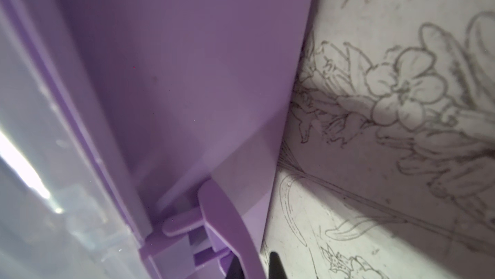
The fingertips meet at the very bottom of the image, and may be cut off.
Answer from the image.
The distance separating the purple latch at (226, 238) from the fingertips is 2.2 centimeters.
